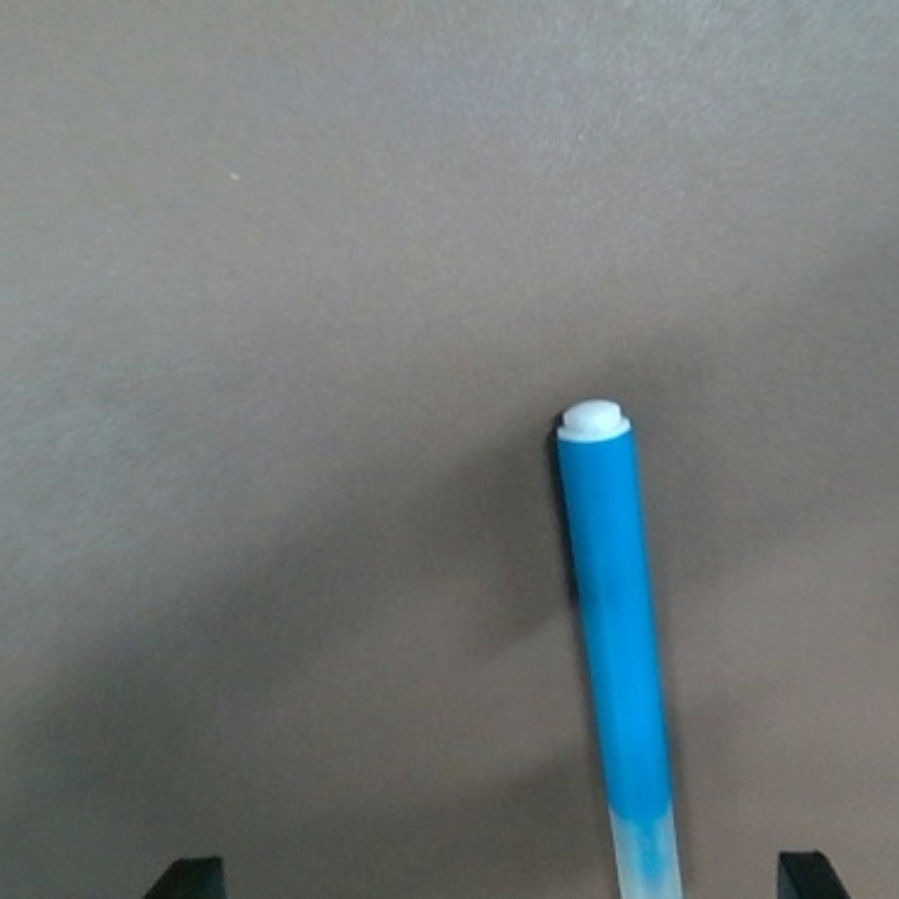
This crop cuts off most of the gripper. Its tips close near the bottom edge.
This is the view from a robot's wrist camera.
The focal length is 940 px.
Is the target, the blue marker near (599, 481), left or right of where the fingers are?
right
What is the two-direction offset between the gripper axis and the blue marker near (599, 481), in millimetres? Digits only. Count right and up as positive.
(18, 67)
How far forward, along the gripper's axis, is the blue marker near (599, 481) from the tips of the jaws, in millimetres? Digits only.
34
